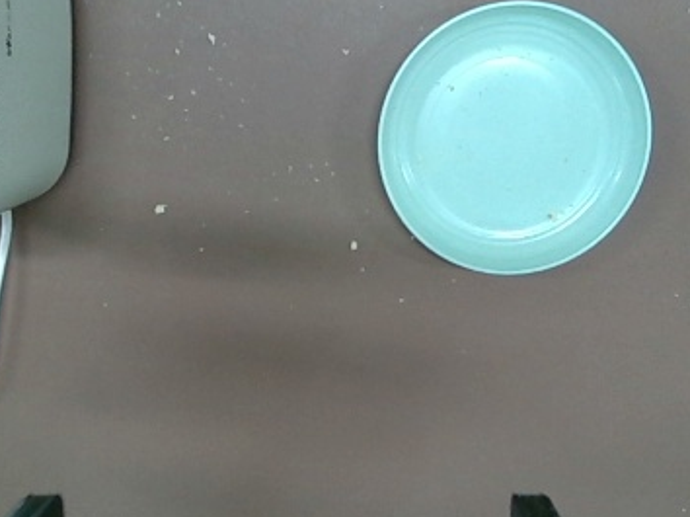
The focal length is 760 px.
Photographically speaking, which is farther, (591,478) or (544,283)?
(591,478)

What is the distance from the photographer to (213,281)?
0.594 metres

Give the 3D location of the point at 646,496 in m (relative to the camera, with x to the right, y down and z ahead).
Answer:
(0.254, 0.201, 0.647)

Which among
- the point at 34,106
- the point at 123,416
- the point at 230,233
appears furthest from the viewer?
the point at 123,416

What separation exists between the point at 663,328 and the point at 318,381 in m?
0.280

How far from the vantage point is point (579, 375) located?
0.618 m

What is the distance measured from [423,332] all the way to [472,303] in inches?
1.77

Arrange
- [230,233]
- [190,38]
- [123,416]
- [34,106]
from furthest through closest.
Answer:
[123,416], [230,233], [190,38], [34,106]

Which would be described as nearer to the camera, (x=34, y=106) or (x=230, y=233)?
(x=34, y=106)

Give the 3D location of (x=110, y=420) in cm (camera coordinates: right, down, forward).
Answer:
(-19.3, 13.3, 62.4)

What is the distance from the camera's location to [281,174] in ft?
1.877

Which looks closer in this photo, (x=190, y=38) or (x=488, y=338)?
(x=190, y=38)

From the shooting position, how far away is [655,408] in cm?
62.6

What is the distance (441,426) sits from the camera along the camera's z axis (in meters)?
0.628

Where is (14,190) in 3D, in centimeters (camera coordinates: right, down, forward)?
(-20.8, -4.3, 47.0)

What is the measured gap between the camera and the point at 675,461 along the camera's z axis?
63.9 cm

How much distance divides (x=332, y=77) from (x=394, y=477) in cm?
33.2

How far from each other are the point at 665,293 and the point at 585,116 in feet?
0.522

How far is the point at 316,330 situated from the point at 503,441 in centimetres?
18.2

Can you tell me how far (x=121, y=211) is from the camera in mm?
578

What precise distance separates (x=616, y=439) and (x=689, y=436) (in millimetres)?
60

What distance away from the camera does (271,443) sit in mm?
631

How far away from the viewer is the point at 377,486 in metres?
0.642
